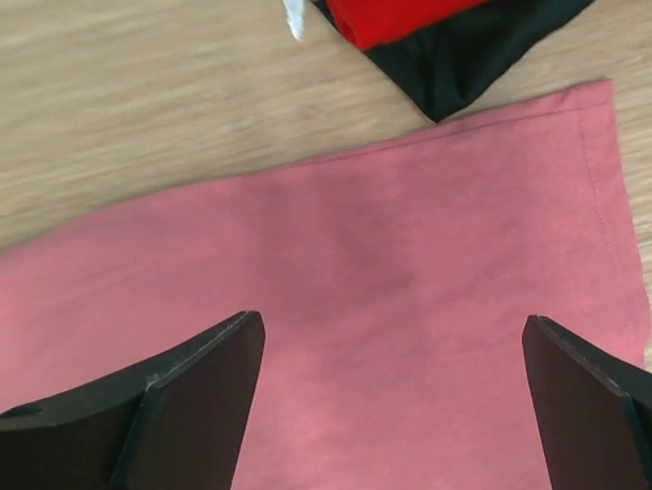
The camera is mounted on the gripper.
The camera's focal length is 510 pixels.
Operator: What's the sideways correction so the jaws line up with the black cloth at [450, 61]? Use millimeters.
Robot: 27 mm right
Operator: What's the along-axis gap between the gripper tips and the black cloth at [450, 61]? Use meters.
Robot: Approx. 0.146 m
